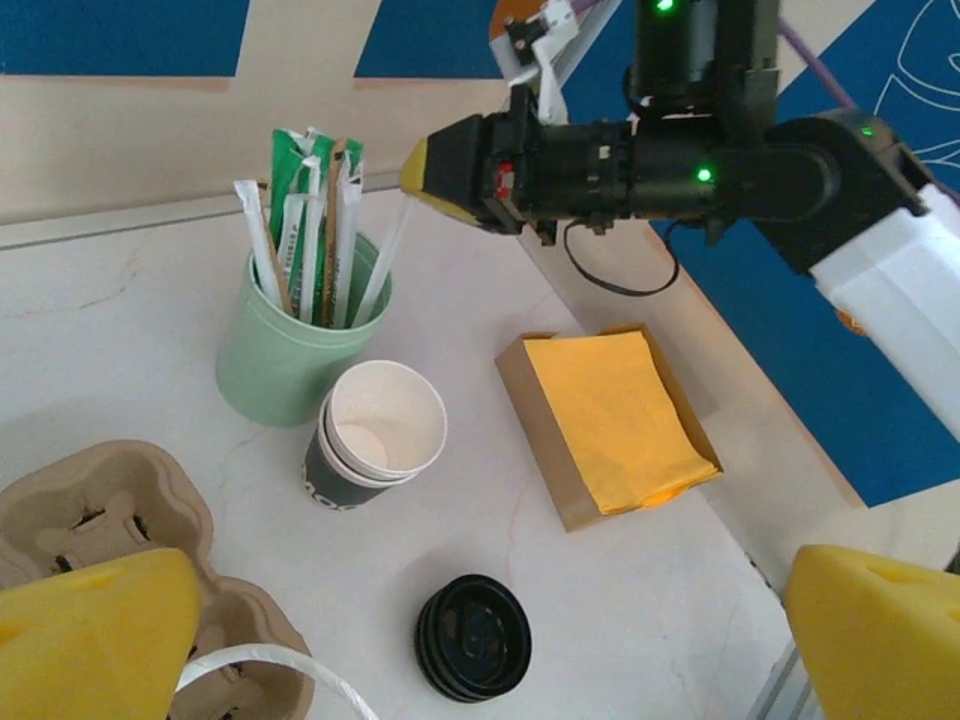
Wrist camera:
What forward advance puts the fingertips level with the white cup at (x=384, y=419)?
roughly 342mm

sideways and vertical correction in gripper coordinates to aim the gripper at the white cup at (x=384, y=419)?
82mm left; 180mm down

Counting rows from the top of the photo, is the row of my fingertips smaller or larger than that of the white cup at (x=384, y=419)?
larger

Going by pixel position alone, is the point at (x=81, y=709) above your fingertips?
no

